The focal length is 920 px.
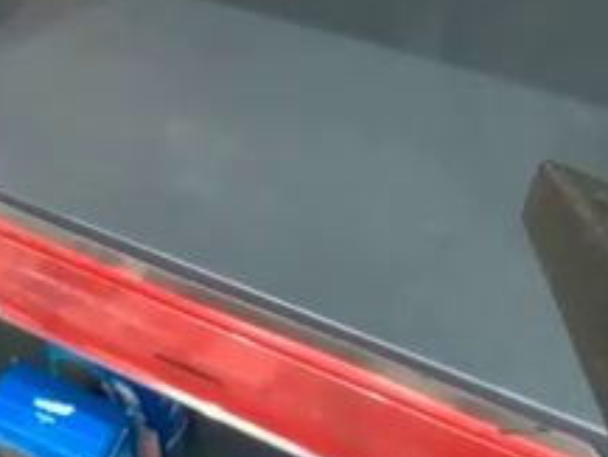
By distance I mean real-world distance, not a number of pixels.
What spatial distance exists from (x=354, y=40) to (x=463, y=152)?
0.07 meters

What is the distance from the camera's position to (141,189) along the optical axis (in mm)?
330

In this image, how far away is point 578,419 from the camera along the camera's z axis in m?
0.28

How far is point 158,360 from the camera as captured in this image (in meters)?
0.32

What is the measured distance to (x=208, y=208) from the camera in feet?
1.07

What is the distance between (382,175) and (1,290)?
0.480 ft

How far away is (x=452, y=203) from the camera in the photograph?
333 millimetres

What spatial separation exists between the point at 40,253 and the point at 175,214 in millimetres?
50

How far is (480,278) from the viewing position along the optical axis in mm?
313

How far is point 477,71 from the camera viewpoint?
1.238 feet

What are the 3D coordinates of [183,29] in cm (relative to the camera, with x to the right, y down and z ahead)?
(-5.2, -8.6, 38.9)

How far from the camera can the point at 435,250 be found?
12.57 inches

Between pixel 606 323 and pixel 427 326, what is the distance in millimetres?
188

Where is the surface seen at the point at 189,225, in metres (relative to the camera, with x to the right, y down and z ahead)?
(-0.041, -0.001, 0.321)

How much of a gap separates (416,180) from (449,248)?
0.102 ft

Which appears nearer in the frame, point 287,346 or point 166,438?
point 287,346

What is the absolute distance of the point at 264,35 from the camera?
0.39 meters

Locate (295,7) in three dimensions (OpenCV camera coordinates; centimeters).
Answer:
(-0.5, -9.6, 40.0)

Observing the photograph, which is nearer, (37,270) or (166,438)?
(37,270)
